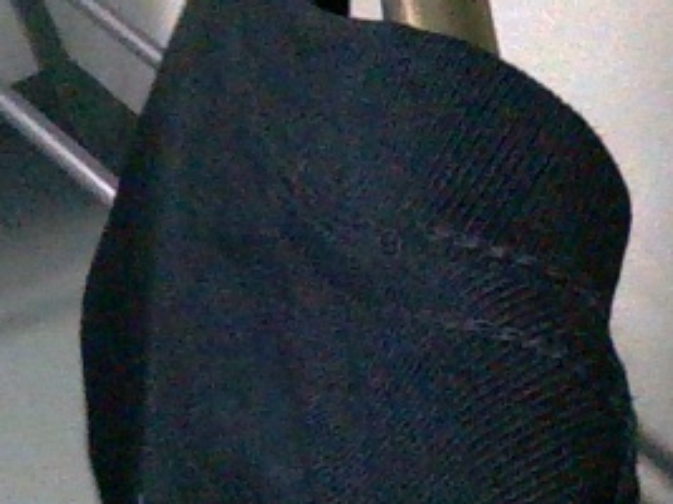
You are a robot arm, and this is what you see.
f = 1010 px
Q: What's the straight distance from the spot at pixel (x=376, y=371) over to the spot at pixel (x=465, y=97) in meters?
A: 0.021
Q: What is the distance between the point at (x=386, y=434) and the spot at pixel (x=298, y=177), measured point to point in meters?
A: 0.025
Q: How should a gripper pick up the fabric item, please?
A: Pinch a fold gently and lift slowly.
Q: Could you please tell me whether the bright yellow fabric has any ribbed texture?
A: The fabric is dark, not yellow; it's partly ribbed.
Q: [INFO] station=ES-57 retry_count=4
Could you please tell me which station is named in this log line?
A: The station named in the log line is ES-57.
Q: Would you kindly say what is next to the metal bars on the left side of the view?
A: A piece of cloth.
